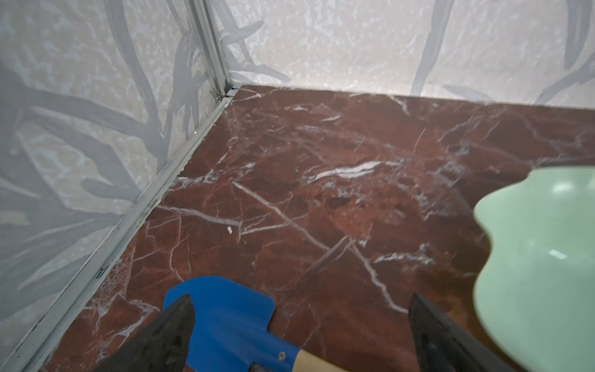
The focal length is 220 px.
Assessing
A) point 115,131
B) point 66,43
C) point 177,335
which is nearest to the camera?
point 177,335

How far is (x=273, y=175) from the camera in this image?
0.907 ft

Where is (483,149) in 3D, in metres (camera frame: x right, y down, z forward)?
(0.252, -0.047, 0.290)

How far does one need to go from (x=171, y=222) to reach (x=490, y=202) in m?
0.30

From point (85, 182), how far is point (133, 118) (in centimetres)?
9.9

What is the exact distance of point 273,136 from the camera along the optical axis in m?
0.33

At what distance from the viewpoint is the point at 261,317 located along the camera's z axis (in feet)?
0.58

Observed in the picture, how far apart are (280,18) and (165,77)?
0.698ft

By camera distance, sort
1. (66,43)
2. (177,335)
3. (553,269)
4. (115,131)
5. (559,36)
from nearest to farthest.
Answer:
(177,335) < (553,269) < (66,43) < (115,131) < (559,36)

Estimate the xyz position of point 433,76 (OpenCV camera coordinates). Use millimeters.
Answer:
(243, -183, 381)

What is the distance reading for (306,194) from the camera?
0.839 ft

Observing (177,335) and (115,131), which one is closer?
(177,335)

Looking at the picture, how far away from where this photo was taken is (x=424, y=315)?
0.269ft

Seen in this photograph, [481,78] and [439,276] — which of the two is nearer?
[439,276]

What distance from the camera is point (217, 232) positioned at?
0.23 metres

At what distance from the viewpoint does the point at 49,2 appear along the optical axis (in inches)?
8.23

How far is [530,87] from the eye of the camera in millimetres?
358

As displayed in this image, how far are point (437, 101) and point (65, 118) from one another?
506 millimetres

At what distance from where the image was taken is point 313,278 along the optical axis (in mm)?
197

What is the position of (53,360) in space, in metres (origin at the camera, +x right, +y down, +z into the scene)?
(-0.187, 0.125, 0.171)

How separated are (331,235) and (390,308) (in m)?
0.08

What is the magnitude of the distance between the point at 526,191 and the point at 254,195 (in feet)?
0.82

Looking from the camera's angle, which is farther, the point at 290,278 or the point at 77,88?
the point at 77,88
